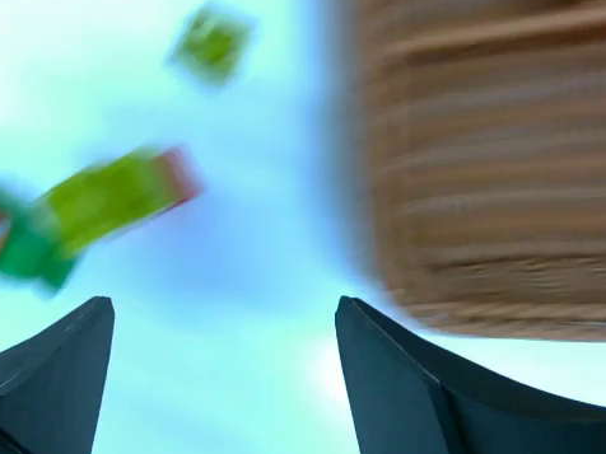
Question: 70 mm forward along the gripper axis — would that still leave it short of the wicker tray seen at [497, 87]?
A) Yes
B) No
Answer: A

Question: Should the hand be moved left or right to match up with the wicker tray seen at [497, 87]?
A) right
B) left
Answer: A

